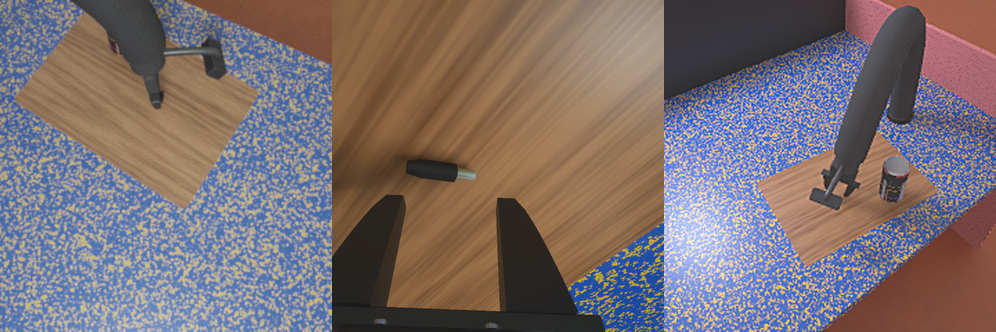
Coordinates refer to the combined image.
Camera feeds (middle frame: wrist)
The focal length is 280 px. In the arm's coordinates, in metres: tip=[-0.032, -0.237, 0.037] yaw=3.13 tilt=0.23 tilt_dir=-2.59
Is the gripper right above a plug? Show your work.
Plug: at (438, 171)
Going straight down, the gripper lands at: (446, 176)
Error right in the image: about -0.004 m
Error up in the image: about 0.011 m
Image right, in the arm's axes = (cos(yaw), sin(yaw)) = (cos(3.13), sin(3.13)) = (-1.000, 0.012)
Image up, in the arm's axes = (-sin(yaw), cos(yaw)) = (-0.012, -1.000)
Move = error right * image right + error up * image up = -0.004 * (-1.000, 0.012) + 0.011 * (-0.012, -1.000) = (0.004, -0.011) m
New position = tip + move = (-0.032, -0.237) + (0.004, -0.011) = (-0.028, -0.248) m
Distance to move = sqrt(0.004^2 + (-0.011)^2) = 0.012 m
Lined up (within 0.02 m)? 0.012 < 0.02, so yes
